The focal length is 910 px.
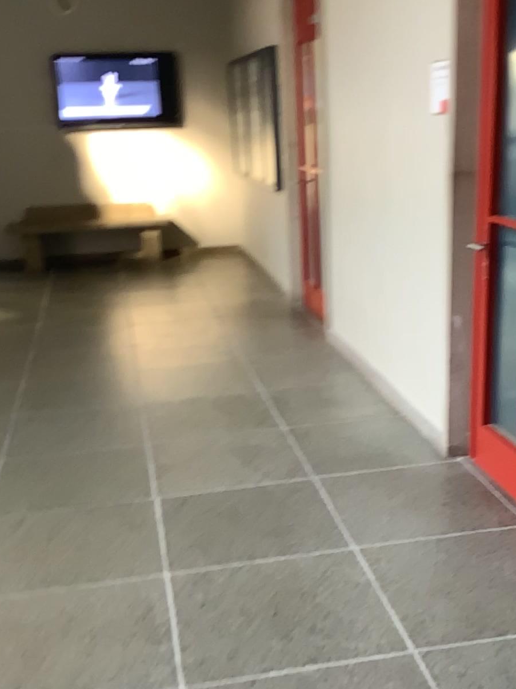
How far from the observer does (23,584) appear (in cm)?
319

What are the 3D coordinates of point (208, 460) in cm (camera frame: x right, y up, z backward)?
(-23, -54, -424)

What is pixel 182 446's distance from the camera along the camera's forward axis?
4.43 meters

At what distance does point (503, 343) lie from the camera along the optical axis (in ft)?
12.9

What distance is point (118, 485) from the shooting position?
4011 mm

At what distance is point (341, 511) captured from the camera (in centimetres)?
361

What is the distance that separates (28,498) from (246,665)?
1.63 meters

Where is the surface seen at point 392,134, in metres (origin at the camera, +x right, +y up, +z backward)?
(0.66, 1.03, -4.48)

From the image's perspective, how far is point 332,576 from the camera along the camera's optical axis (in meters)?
3.11

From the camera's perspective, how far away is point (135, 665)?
2.67 m

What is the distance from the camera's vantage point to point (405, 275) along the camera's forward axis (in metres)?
4.41

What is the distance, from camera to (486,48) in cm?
344

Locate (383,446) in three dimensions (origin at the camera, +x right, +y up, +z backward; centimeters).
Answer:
(60, -49, -426)
